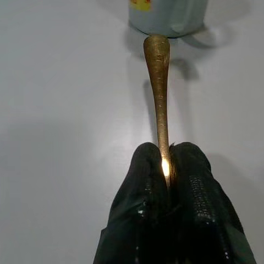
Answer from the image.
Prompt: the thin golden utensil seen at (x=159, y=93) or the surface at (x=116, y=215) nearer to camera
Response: the surface at (x=116, y=215)

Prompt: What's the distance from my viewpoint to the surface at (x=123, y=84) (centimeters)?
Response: 17.4 cm

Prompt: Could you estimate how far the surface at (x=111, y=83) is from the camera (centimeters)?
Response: 17.6 cm

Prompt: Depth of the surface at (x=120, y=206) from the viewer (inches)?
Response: 2.6 in

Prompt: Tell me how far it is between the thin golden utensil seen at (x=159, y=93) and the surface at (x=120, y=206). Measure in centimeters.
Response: 7.2 cm

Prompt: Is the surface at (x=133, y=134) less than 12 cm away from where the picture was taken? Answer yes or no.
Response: no

